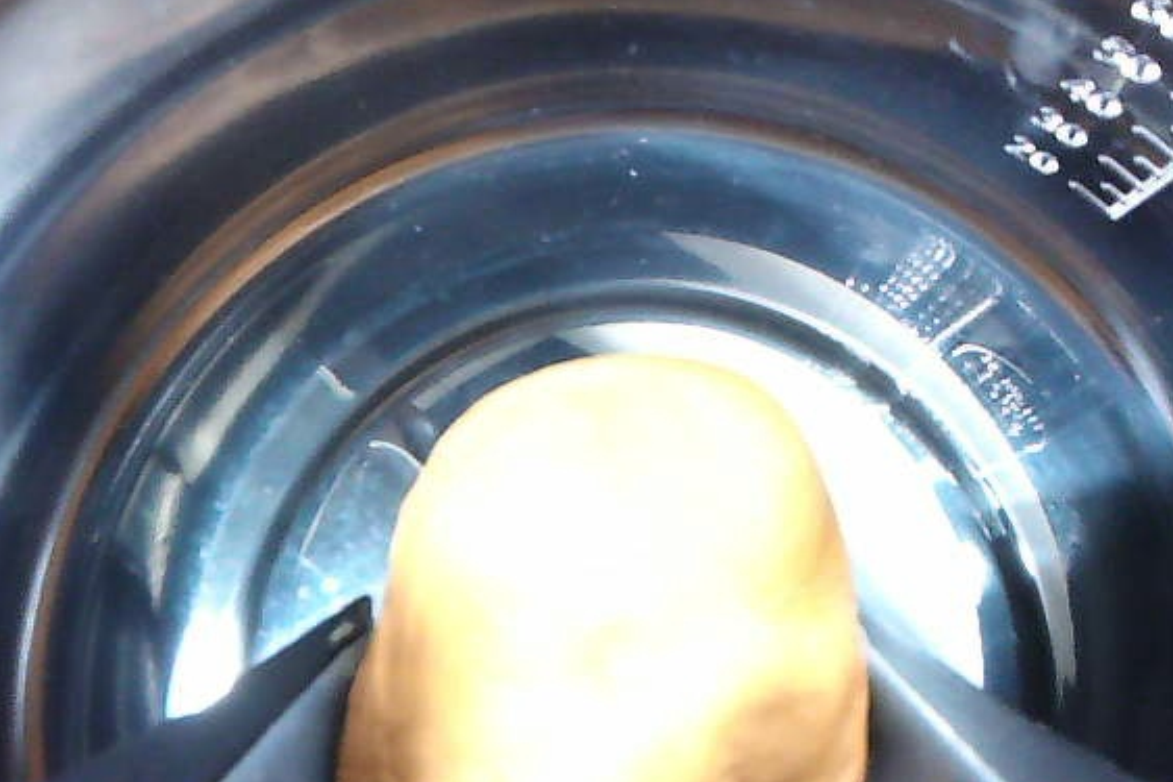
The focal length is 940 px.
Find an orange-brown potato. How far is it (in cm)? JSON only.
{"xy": [613, 670], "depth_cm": 9.4}
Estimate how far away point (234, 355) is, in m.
0.16
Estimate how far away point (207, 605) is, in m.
0.17
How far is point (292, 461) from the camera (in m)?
0.17
